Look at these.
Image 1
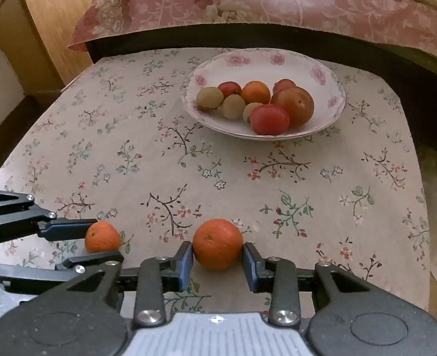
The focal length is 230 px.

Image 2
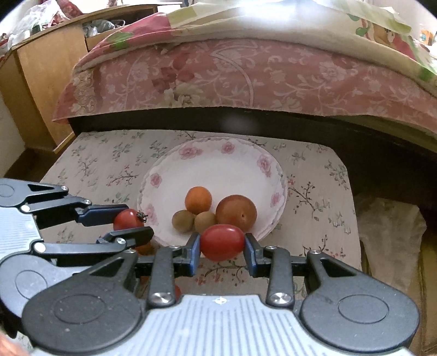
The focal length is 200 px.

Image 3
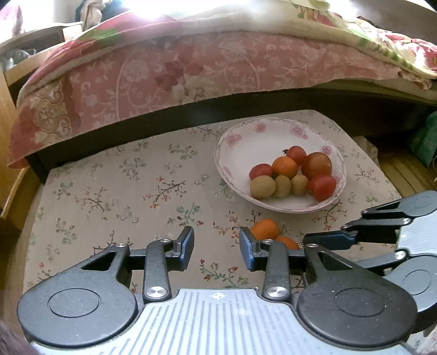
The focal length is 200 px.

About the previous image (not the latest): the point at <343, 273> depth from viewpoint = 6.8 centimetres.
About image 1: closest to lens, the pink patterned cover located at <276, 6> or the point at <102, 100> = The pink patterned cover located at <276, 6>.
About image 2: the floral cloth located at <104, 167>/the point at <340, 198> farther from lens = The floral cloth located at <104, 167>.
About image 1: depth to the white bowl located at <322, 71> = 24.7 centimetres.
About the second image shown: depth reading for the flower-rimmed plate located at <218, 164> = 29.4 centimetres.
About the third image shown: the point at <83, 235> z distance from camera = 22.0 centimetres.
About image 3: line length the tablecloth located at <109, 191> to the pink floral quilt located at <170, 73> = 20.4 centimetres.
